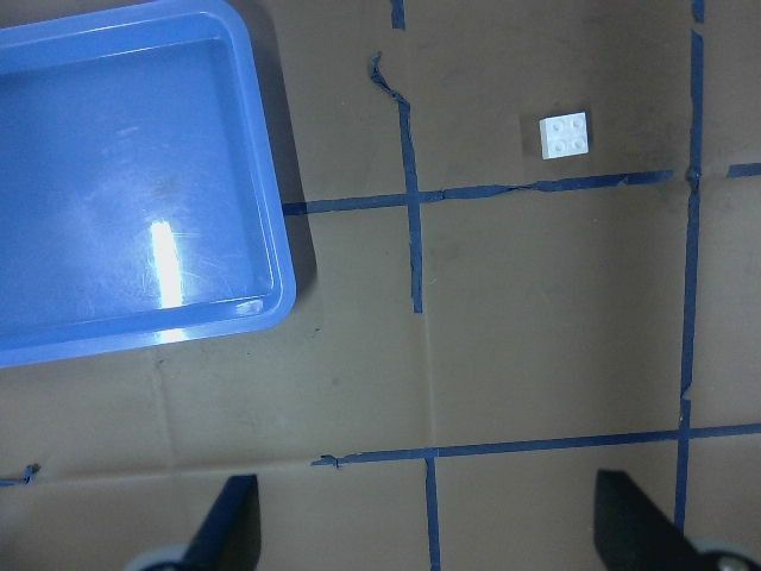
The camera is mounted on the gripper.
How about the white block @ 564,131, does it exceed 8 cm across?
no
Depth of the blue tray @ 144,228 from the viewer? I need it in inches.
Somewhere near 18.9 in.
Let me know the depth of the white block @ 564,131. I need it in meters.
Its depth is about 0.439 m.
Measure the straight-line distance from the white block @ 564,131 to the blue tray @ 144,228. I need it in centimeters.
Just about 36.1 cm.
